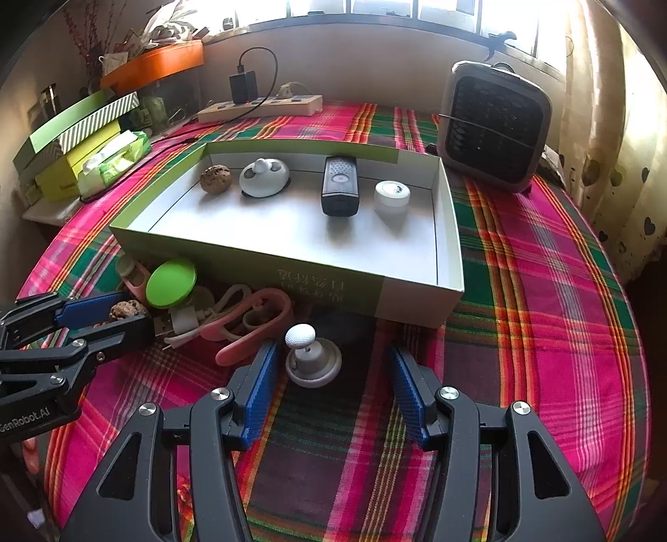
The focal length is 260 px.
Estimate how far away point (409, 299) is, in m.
0.115
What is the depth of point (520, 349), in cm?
12.0
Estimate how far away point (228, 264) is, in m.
0.128
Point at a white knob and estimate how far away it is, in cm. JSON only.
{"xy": [299, 335], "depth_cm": 9.8}
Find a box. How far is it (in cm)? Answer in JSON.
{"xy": [228, 222], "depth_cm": 18.8}
